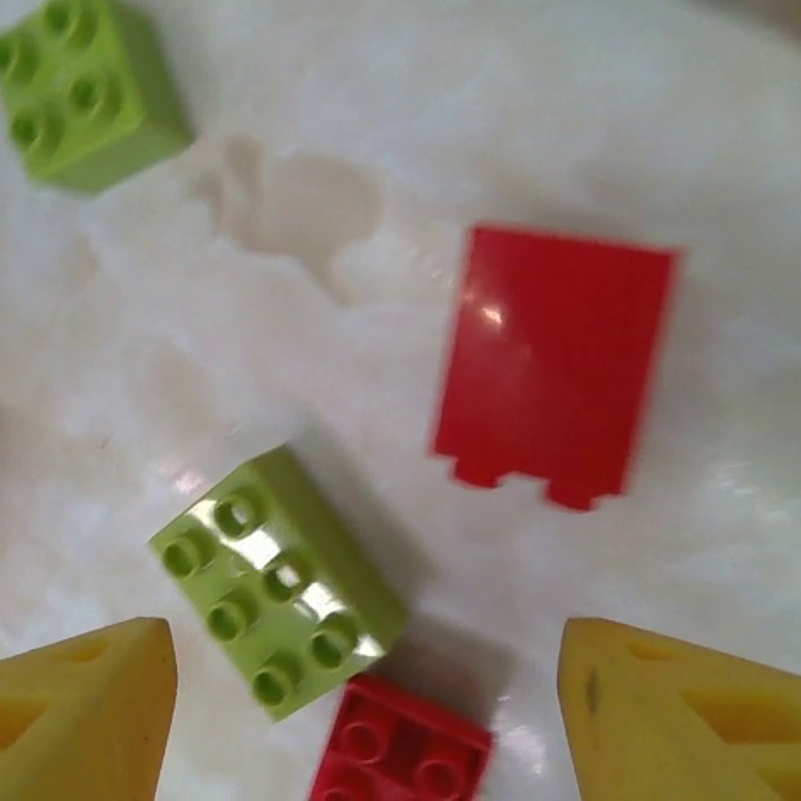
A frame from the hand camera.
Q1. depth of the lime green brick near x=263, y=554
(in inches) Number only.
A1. 5.4

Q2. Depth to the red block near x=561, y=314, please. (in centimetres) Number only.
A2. 10.3

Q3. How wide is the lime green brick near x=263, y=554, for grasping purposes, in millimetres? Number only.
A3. 35

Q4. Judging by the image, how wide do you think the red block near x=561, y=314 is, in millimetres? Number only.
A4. 30

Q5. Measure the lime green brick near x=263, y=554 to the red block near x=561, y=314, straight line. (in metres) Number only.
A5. 0.076

